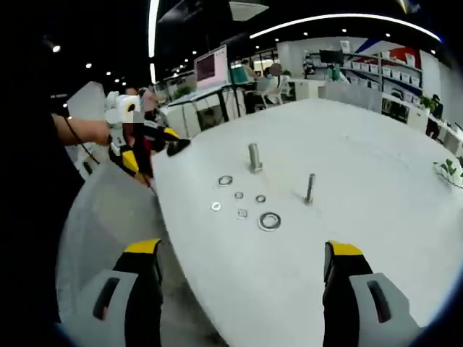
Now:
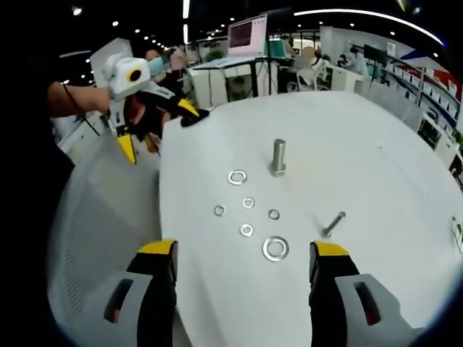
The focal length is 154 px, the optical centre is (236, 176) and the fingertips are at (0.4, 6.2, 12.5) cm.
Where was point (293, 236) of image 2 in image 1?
[281, 210]
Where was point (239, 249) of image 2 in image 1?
[238, 229]
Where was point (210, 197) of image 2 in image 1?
[205, 200]
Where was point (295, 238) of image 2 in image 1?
[283, 211]
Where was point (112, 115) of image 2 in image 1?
[114, 138]
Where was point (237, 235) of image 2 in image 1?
[234, 220]
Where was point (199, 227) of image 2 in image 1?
[200, 223]
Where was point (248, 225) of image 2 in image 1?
[242, 211]
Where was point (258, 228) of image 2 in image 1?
[250, 211]
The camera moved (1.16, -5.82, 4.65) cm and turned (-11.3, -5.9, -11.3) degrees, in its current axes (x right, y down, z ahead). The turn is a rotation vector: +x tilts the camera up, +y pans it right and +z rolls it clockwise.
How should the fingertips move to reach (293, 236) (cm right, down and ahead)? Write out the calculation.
Match in image 1: (281, 210)
Lens distortion: too large to triangulate
Depth by eye ≈ 18.9 cm
Right of the camera ≈ 7.7 cm
Down from the camera ≈ 8.2 cm
From the fingertips = (right, down, depth) − fingertips = (7.7, 8.2, 18.9) − (0.4, 6.2, 12.5) = (7.3, 2.0, 6.4) cm
Between the fingers? no
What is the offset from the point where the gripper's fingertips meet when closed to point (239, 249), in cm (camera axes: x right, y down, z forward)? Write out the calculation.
Match in image 1: (238, 229)
Lens distortion: small
Without the rotation = (238, 229) rotated by (11.3, 5.9, 11.3) degrees = (246, 198)
Shift in y = 198 − 249 = -51 px
Pixels from centre = 198 − 176 = 22 px
Depth = (focal length × move down − pixels from centre × move ahead) ÷ shift = (154 × (-5.82) − 22 × 4.65) ÷ (-51) = (-896.28 − 102.3) ÷ (-51) = -998.58 ÷ (-51) = 19.6 cm
Right of the camera ≈ 0.4 cm
Down from the camera ≈ 10.0 cm
From the fingertips = (right, down, depth) − fingertips = (0.4, 10.0, 19.6) − (0.4, 6.2, 12.5) = (0.0, 3.8, 7.1) cm
Between the fingers? no
